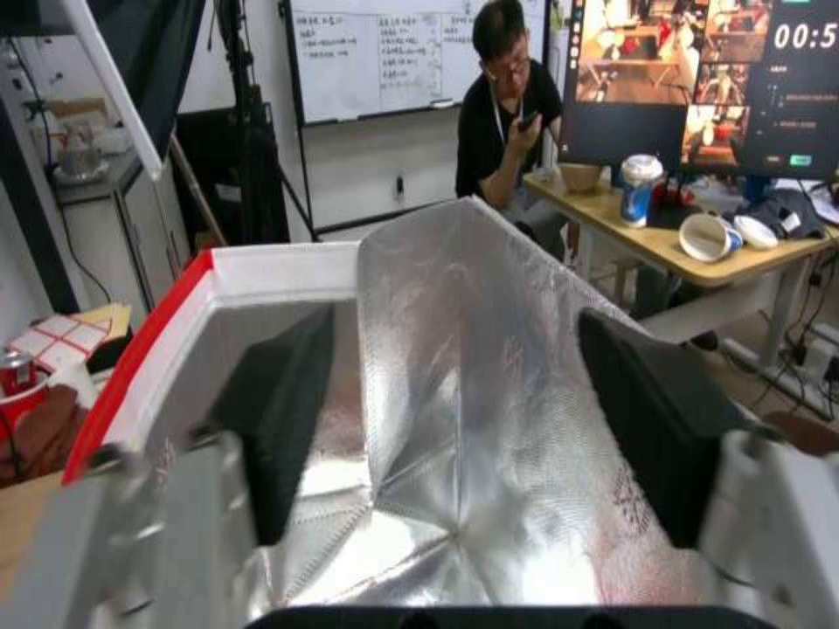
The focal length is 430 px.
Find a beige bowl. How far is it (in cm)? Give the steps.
Pixel: (584, 180)
Edges: (563, 178), (599, 178)
Span in the image = 599 - 563 = 36 px
Physical span ~ 10.7 cm
Depth = focal length * physical span / span in the image = 430 * 10.7 / 36 = 127.8 cm
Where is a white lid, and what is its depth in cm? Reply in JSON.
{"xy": [639, 169], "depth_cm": 101.4}
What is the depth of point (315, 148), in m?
2.574
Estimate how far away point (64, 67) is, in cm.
174.4
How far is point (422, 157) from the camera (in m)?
2.865
